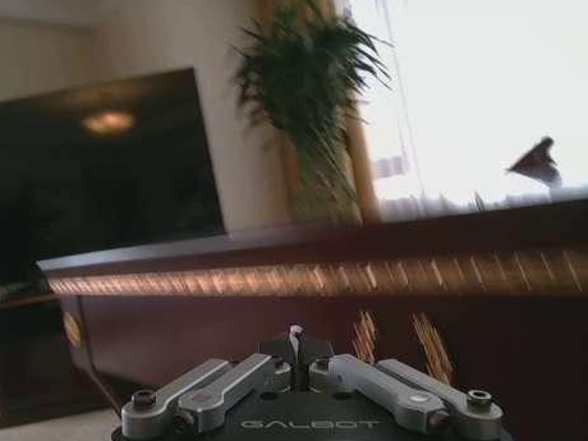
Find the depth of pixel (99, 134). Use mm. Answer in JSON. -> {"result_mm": 2473}
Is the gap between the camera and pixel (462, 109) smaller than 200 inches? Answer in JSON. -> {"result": true}
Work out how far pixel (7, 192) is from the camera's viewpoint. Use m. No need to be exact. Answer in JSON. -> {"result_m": 2.40}
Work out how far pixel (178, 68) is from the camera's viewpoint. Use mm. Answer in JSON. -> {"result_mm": 2732}
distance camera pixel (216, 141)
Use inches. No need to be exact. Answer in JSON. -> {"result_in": 113}
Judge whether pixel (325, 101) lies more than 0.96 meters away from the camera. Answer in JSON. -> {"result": true}
